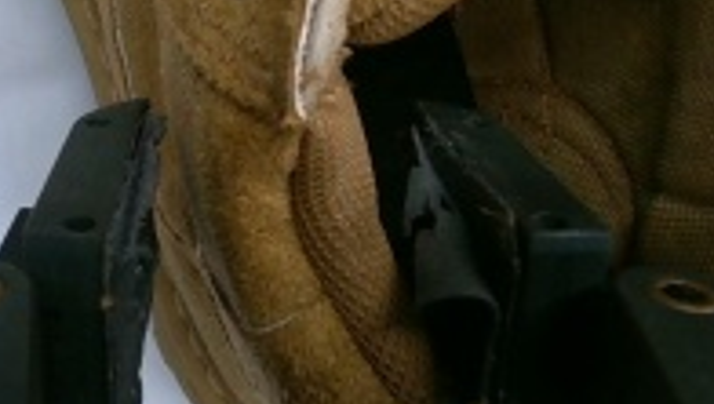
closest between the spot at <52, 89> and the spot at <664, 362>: the spot at <664, 362>
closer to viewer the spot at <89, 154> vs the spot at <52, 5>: the spot at <89, 154>
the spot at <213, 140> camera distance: 3.3 inches
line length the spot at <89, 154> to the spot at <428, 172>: 1.6 inches
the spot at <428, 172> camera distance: 3.9 inches
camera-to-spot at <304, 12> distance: 2.9 inches
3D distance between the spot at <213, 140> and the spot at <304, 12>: 0.8 inches
